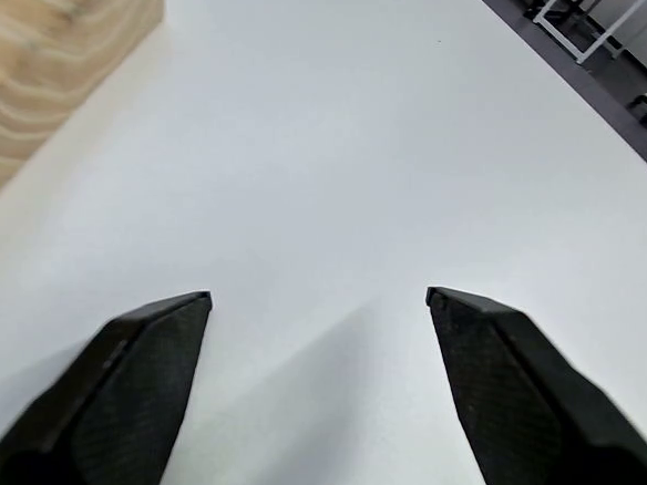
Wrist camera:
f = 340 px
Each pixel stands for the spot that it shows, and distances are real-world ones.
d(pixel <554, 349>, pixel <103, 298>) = 4.7 inches
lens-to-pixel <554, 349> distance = 2.3 inches
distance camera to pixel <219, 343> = 4.3 inches
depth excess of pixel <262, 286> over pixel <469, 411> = 1.9 inches
